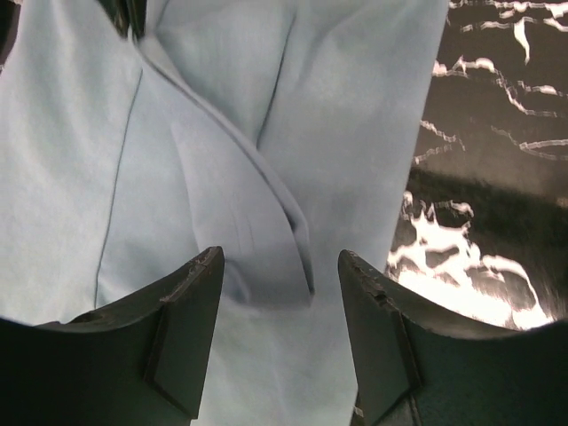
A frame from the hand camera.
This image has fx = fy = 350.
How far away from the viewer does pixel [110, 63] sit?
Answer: 8.3 inches
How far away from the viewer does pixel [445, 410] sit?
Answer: 2.4 inches
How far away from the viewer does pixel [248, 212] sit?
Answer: 7.0 inches
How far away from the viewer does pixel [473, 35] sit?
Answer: 7.2 inches
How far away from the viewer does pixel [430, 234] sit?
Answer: 6.9 inches
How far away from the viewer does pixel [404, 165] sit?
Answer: 7.0 inches
